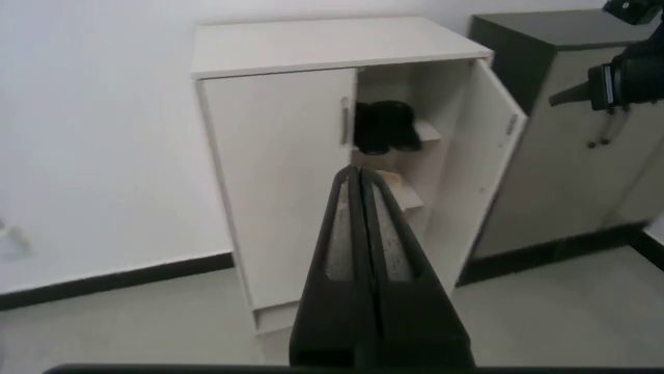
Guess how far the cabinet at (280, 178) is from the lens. The camera is 23.0 inches from the cabinet at (280, 178).
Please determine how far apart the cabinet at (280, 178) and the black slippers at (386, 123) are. They're about 10.9 inches apart.
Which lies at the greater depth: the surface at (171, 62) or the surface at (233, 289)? Probably the surface at (233, 289).
